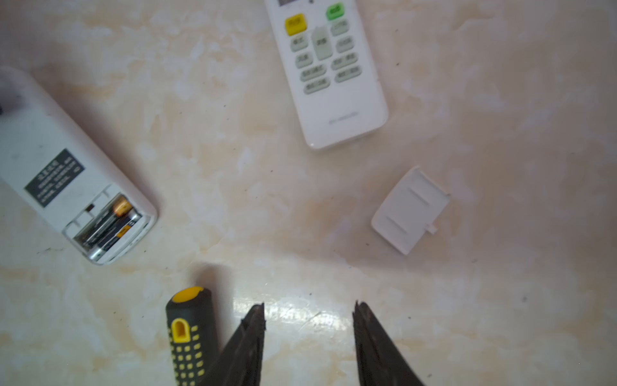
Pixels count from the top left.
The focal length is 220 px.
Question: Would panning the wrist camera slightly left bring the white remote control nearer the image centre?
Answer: yes

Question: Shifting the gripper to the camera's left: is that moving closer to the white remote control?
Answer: yes

